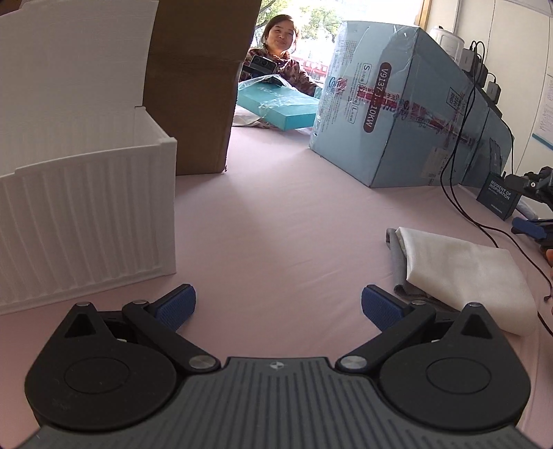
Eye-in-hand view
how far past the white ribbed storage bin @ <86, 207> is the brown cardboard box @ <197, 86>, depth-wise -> Something like 0.127 meters.
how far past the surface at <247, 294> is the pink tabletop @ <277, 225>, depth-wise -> Something like 0.080 meters.
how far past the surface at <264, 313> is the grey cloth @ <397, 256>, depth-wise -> Something like 0.063 meters.
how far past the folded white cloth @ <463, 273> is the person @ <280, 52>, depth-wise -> Something like 0.910 meters.
